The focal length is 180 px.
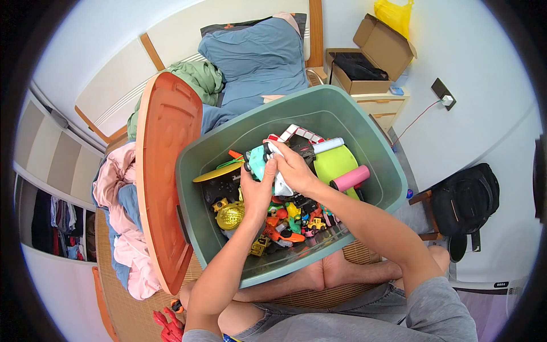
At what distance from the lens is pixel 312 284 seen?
1.601 ft

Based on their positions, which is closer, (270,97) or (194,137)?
(194,137)

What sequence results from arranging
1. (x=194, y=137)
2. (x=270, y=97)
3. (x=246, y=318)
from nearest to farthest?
1. (x=246, y=318)
2. (x=194, y=137)
3. (x=270, y=97)

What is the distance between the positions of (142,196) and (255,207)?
0.20 meters

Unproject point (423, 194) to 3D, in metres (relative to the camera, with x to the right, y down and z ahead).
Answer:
(0.725, 0.083, 0.665)

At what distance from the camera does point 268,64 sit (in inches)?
25.44

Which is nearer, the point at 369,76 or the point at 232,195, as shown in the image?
the point at 232,195

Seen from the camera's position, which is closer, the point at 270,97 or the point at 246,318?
the point at 246,318

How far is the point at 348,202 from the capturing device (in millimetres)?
293

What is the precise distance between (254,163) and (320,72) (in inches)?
29.88

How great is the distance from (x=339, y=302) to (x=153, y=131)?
2.193 ft

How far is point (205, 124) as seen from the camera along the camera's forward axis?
0.59 meters

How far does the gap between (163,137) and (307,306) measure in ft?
2.10

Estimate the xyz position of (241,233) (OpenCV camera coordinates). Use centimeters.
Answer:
(-7.1, 10.2, 30.9)

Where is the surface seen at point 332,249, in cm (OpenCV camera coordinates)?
(10.5, 14.2, 32.4)

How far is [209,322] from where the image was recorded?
221 mm

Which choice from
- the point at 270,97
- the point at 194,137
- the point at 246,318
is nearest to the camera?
the point at 246,318

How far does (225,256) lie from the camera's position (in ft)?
0.95

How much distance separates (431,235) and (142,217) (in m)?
1.06

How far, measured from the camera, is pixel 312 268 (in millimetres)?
508

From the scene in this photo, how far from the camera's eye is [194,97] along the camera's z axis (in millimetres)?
451

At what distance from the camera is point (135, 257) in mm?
519

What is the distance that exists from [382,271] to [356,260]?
0.363 ft
